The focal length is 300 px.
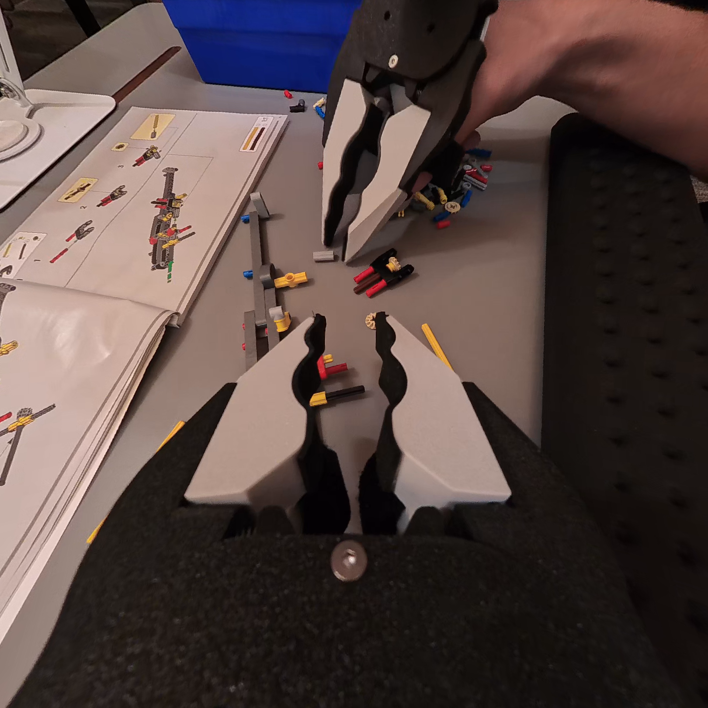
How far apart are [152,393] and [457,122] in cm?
24.5

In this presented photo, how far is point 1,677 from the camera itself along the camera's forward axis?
0.14m

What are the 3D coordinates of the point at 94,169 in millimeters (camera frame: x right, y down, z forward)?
(-264, -188, 302)

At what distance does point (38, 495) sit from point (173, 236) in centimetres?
19.8

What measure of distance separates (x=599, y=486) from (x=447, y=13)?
242 mm

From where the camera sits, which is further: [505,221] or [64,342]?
[505,221]

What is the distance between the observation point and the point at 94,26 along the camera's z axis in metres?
1.58

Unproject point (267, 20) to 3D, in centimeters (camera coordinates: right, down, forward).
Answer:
(-8.7, -33.7, 30.1)

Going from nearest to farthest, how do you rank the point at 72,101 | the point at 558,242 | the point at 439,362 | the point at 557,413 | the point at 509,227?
the point at 439,362 < the point at 557,413 < the point at 558,242 < the point at 509,227 < the point at 72,101

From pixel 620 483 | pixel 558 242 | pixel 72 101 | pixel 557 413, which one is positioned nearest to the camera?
pixel 620 483

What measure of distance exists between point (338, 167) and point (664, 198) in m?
0.24

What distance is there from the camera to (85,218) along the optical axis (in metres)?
0.27

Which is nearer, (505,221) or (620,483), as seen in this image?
(620,483)

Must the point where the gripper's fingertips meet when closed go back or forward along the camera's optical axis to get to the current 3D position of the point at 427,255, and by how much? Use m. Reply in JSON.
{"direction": "forward", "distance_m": 0.080}

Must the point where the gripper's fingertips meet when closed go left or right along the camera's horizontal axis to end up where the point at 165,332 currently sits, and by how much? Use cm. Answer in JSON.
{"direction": "left", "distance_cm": 13.6}

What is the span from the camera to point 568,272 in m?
0.20

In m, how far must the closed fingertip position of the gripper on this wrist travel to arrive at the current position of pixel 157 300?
0.16

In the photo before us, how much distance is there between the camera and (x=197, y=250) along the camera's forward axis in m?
0.24

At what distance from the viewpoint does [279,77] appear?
0.35 meters

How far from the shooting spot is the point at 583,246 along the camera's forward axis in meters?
0.20

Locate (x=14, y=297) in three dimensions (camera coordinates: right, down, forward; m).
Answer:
(-0.235, -0.039, 0.206)

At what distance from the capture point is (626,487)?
0.452 ft

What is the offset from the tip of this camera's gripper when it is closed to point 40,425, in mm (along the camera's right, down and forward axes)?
(-193, 58, 30)

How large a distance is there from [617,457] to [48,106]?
657 millimetres

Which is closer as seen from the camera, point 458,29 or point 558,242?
point 458,29

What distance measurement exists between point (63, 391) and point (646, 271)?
38.1 cm

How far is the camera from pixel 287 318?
202 millimetres
